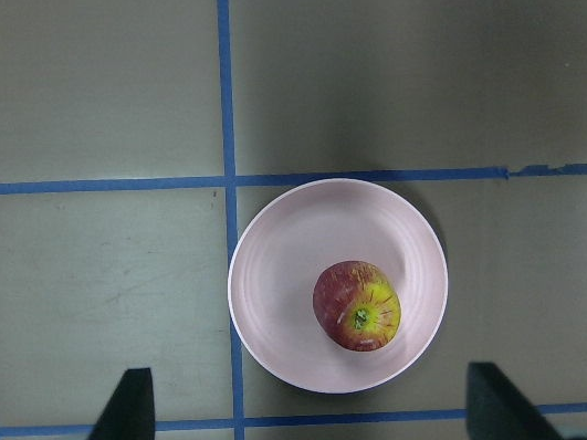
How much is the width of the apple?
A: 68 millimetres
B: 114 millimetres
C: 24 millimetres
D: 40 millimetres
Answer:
A
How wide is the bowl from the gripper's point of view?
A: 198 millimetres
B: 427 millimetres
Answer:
A
